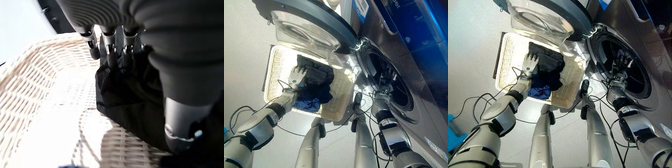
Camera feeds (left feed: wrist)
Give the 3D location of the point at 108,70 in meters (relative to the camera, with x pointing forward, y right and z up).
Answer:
(0.178, -0.009, 0.032)

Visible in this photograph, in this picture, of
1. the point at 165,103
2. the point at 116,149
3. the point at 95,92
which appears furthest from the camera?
the point at 95,92

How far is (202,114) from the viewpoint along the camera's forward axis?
64 millimetres

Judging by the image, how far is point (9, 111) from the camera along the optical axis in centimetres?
17.5

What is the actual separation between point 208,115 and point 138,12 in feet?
0.439

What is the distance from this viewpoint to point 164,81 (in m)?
0.064

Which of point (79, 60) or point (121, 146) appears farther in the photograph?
point (79, 60)

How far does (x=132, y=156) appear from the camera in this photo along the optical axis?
0.127 metres

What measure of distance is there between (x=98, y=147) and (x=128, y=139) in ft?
0.136

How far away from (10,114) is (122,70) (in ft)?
0.636

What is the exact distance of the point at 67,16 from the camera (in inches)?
3.13

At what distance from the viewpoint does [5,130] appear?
0.167m

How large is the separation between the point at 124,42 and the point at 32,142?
0.204 m

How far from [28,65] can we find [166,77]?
0.241 meters

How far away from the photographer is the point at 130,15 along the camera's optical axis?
6.4 centimetres

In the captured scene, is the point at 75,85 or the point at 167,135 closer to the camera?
the point at 167,135

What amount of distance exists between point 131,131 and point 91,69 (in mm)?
160

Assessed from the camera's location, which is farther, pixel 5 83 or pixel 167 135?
pixel 5 83

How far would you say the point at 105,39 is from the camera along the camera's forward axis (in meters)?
0.137

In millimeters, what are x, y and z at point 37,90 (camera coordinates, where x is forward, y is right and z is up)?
(217, -152, 0)

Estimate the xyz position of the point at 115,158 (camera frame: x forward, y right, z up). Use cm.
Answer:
(12.9, 0.1, -8.0)

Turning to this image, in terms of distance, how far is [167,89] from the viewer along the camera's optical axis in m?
0.065

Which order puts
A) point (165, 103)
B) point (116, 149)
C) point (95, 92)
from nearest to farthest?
point (165, 103) < point (116, 149) < point (95, 92)
